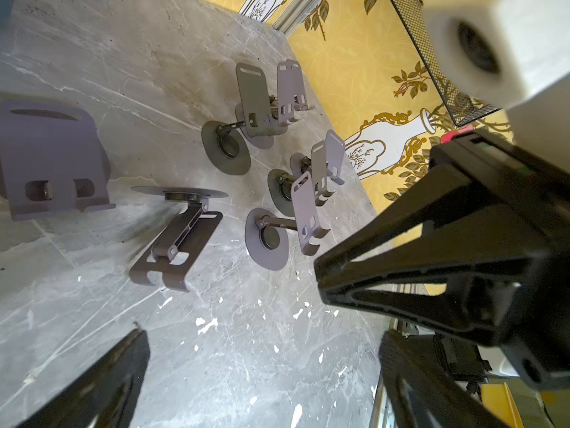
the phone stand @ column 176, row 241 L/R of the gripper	left
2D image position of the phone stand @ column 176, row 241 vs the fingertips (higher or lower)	higher
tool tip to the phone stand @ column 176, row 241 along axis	10.6 cm
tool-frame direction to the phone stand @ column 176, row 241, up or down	down
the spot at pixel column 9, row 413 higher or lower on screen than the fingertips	lower
